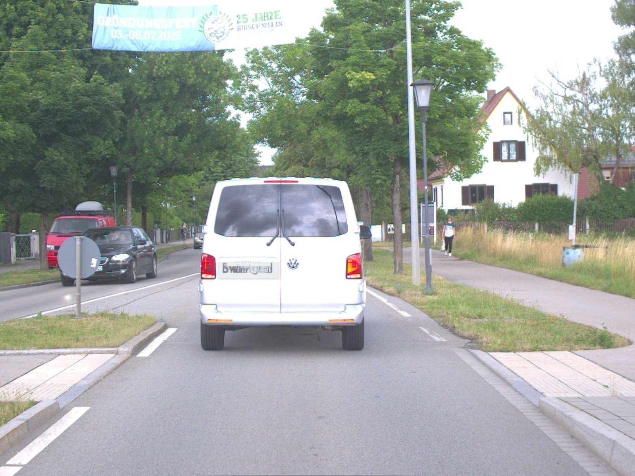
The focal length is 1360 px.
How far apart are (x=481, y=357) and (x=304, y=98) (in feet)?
98.4

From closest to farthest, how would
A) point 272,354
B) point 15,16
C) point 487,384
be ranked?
1. point 487,384
2. point 272,354
3. point 15,16

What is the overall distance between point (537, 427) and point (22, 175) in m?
30.0

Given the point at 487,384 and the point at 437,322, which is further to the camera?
the point at 437,322

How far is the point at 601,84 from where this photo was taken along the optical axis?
8014 cm

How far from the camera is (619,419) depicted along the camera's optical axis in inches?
370

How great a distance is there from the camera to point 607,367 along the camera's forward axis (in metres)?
13.5

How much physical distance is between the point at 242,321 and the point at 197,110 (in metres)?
44.8

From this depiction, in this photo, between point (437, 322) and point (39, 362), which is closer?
point (39, 362)

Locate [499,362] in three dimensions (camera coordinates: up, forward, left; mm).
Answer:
(-1300, 14299, -1914)

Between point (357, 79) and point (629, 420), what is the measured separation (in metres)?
24.0

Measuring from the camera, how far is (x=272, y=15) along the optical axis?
29692 millimetres

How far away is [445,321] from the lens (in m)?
20.3

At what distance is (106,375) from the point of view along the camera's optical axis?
42.3 ft

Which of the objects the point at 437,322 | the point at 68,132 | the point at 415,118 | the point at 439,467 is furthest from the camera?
the point at 68,132

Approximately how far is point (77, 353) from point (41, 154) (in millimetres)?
24628

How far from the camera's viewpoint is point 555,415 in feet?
33.9

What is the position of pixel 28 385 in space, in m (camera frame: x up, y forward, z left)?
(-1.32, 12.23, 2.60)

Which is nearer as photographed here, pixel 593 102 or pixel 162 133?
pixel 162 133

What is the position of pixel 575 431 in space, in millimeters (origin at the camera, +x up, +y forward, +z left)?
(-1356, 9619, -1817)

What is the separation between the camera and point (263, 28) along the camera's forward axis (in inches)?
1169

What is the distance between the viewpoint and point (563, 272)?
3591 cm

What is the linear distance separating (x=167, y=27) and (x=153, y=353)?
50.9 ft
